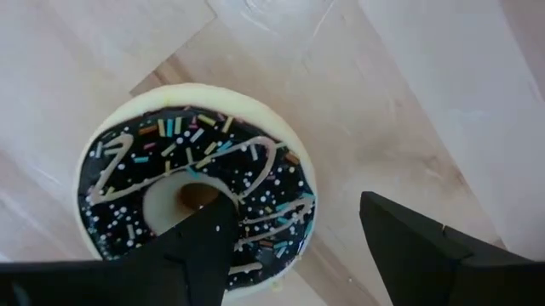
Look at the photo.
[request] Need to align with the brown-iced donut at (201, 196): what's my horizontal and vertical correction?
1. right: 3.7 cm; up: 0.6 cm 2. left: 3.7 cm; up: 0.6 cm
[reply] 2. left: 3.7 cm; up: 0.6 cm
